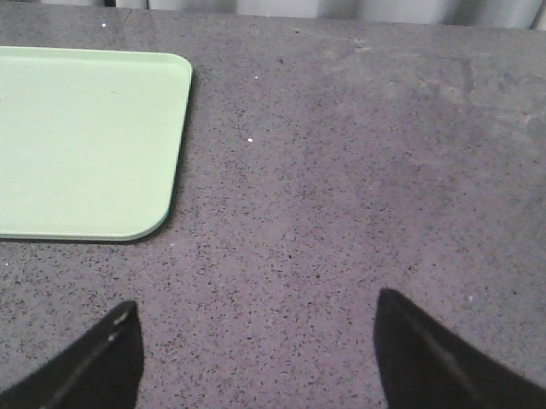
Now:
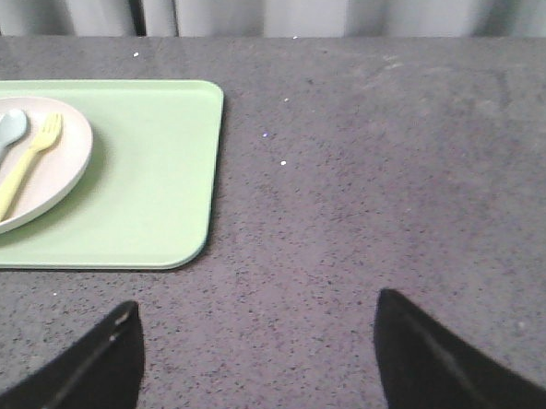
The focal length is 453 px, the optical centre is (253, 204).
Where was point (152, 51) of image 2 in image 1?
[121, 22]
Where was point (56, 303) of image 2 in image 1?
[8, 273]
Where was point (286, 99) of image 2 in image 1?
[256, 77]
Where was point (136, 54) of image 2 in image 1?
[103, 25]
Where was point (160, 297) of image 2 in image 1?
[117, 269]
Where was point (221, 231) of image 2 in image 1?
[184, 205]
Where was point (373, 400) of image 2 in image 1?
[326, 369]
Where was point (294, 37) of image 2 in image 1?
[267, 15]
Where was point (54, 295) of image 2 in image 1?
[6, 265]
